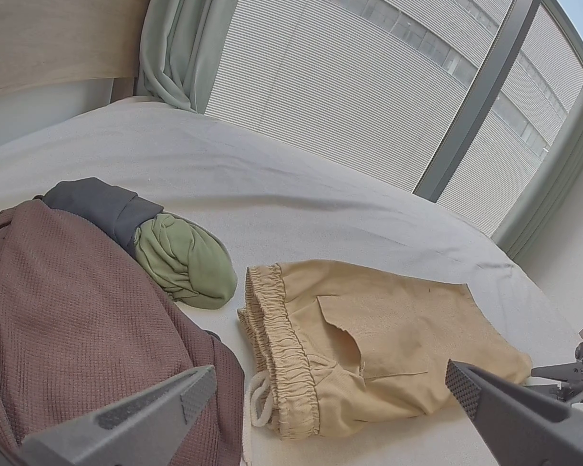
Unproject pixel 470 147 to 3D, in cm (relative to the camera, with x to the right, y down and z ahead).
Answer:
(102.4, -51.9, 117.2)

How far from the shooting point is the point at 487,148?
1170 millimetres

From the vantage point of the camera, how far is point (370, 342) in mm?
209

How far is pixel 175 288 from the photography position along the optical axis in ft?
0.797

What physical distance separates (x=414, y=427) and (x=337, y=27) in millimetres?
1355

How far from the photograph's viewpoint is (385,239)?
552 mm

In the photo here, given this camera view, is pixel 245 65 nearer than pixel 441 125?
Yes

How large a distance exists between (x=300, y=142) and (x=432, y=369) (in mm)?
1155

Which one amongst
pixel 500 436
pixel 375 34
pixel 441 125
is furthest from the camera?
pixel 441 125

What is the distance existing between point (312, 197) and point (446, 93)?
45.95 inches

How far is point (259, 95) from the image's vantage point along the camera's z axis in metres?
1.063

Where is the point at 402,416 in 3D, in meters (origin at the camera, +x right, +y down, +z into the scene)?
(0.099, 0.172, 0.180)

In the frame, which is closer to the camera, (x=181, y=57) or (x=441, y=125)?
(x=181, y=57)

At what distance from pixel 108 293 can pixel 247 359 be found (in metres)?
0.137

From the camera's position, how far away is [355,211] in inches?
24.87

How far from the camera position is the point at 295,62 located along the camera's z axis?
3.276 feet

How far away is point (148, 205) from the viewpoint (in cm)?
29.1

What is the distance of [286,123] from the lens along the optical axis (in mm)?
1148

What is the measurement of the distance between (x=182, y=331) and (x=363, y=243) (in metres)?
0.386

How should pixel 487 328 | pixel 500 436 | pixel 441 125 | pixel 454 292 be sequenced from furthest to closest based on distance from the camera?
pixel 441 125 > pixel 454 292 > pixel 487 328 > pixel 500 436

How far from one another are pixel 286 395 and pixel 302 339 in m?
0.053

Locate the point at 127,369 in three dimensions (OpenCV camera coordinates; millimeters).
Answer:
(-114, 90, 139)

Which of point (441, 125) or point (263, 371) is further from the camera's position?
point (441, 125)
